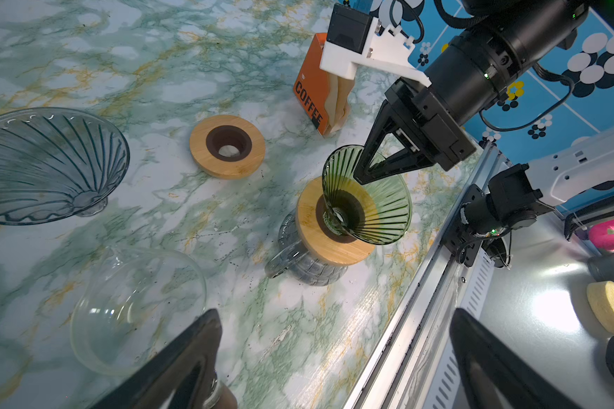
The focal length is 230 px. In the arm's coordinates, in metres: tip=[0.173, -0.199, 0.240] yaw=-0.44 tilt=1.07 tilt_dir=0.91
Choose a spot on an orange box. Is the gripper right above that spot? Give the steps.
Orange box: at (321, 89)
Going straight down, the gripper lands at: (257, 335)
Error right in the picture ≈ 0.042 m
Error up in the picture ≈ 0.341 m
Picture right, in the arm's axes = (cos(yaw), sin(yaw)) = (cos(-0.44), sin(-0.44)) = (0.905, -0.426)
Picture up, in the arm's axes = (-sin(yaw), cos(yaw)) = (0.426, 0.905)
Move = error right × picture right + error up × picture up = 0.042 × (0.905, -0.426) + 0.341 × (0.426, 0.905) = (0.183, 0.291) m
Target = tip + move = (0.173, -0.199) + (0.183, 0.291) = (0.356, 0.092) m
Distance to move = √(0.183² + 0.291²) = 0.344 m
Lined up (within 0.02 m)? 0.344 ≥ 0.02, so no
